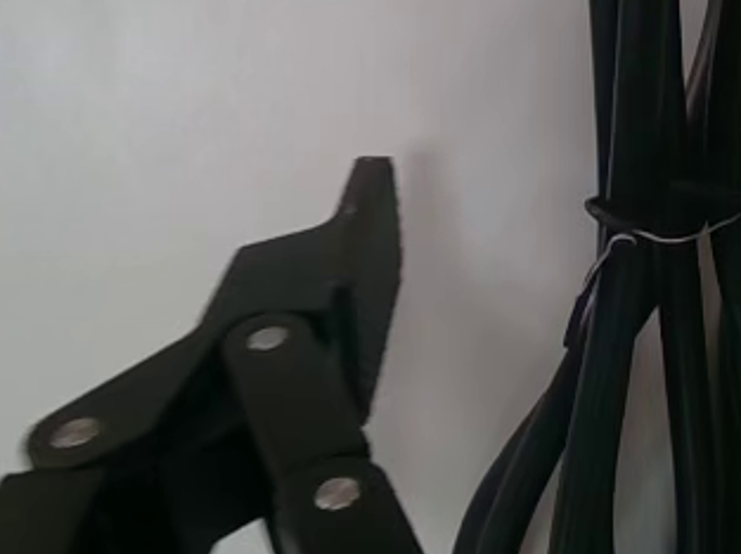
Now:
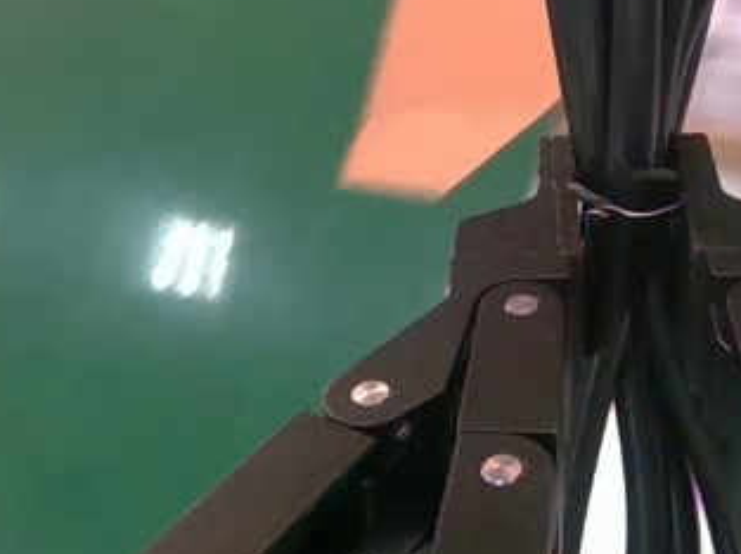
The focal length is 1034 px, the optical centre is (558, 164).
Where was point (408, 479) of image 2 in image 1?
on the gripper
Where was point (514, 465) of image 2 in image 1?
on the gripper
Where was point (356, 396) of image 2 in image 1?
on the gripper
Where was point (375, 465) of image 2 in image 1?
on the gripper
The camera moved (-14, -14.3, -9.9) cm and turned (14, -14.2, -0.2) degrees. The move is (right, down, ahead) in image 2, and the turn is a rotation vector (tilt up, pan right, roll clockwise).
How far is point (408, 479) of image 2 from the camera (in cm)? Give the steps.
Match in image 1: it moves with the camera, so can't triangulate
Estimated depth ≈ 10.7 cm
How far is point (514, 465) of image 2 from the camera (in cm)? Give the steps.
Match in image 1: it moves with the camera, so can't triangulate
Estimated depth ≈ 9.5 cm
